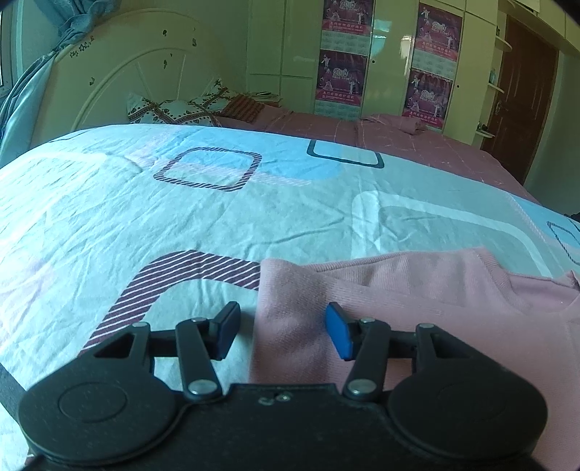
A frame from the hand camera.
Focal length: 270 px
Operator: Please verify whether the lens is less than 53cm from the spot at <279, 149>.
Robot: Yes.
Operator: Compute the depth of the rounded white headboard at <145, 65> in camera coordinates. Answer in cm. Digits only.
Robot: 81.8
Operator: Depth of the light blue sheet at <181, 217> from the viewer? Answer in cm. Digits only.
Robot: 21.4
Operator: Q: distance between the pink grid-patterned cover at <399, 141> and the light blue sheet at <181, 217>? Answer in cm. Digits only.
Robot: 127.6
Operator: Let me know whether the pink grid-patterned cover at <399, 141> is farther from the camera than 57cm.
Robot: Yes.
